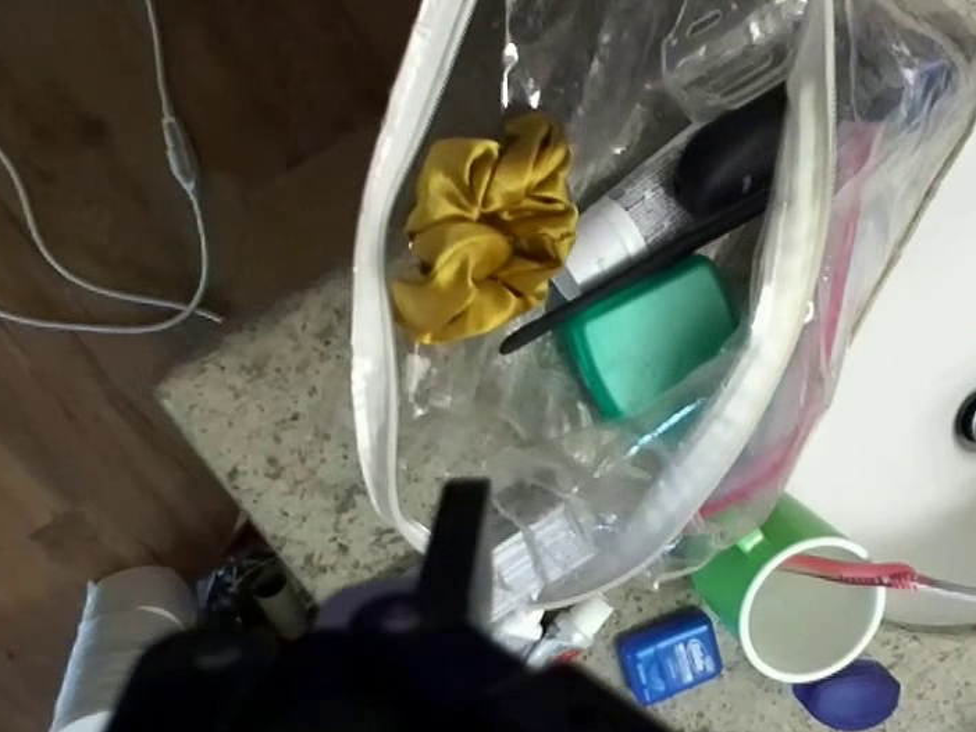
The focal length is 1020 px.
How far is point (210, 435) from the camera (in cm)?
46.6
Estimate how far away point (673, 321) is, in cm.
48.0
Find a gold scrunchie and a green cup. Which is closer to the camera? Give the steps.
Gold scrunchie: pixel (492, 217), depth ~ 39.0 cm
Green cup: pixel (802, 620), depth ~ 50.2 cm
Comparison: 39.0 < 50.2
Closer to the camera: gold scrunchie
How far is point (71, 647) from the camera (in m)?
1.334
